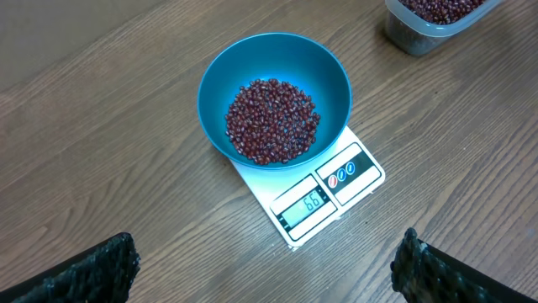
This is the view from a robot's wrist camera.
Relative to my gripper, is the scale located at (330, 199) on the left or the right?
right
Specify the displacement of the fingertips to the round blue bowl located at (330, 77), resolved along the gripper's left-right, up-down and forward-back axes. Report lengths in inches. Just the number. Use signs: + is right and up and forward.
[2.8, 0.4, 10.1]
What is the remaining forward travel for the fingers to reach the scale located at (330, 199)? Report lengths in inches. Just the number.
8.2
